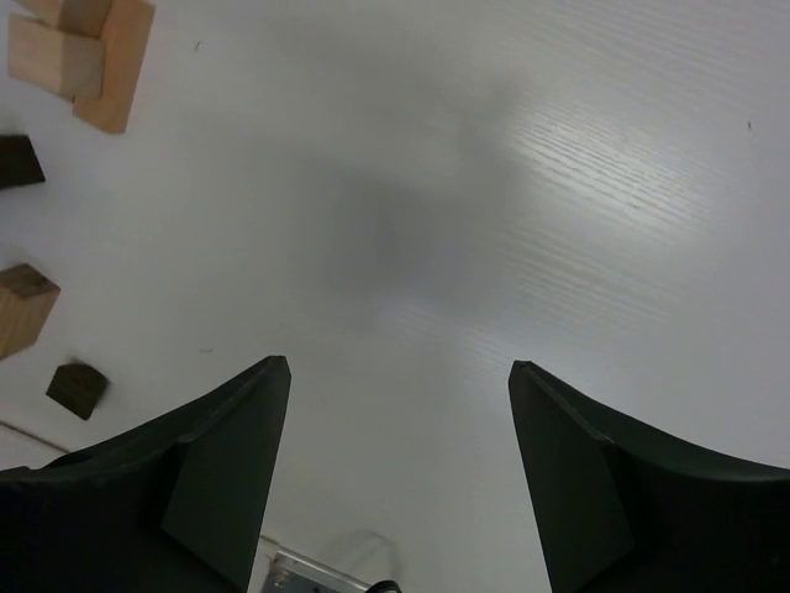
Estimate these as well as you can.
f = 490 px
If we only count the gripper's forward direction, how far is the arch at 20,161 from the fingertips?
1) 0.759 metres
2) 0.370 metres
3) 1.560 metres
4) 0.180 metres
4

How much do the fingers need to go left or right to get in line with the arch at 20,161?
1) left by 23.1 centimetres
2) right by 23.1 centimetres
1

